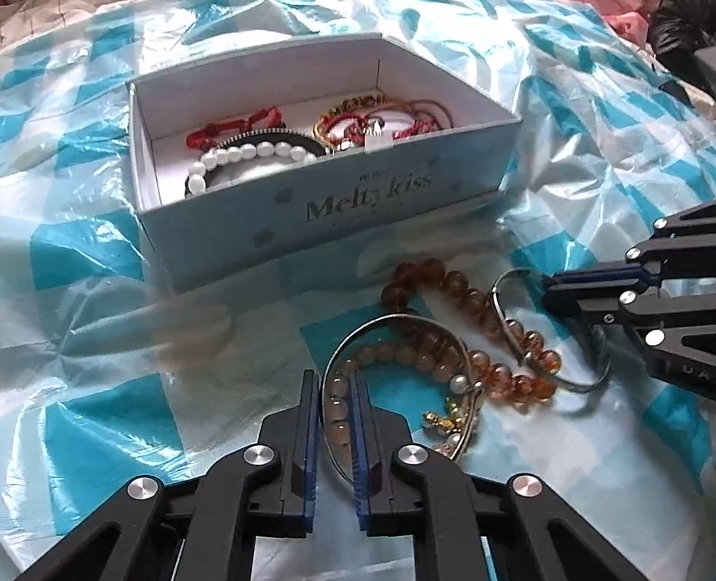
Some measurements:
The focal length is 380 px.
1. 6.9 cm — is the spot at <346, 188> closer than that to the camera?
no
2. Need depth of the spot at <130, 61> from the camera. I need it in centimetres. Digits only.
27.3
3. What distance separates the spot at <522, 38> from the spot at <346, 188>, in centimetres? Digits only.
29.7
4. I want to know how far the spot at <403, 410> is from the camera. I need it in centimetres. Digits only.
13.6
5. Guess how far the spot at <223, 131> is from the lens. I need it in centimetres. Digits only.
20.7
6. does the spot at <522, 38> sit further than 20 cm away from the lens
yes
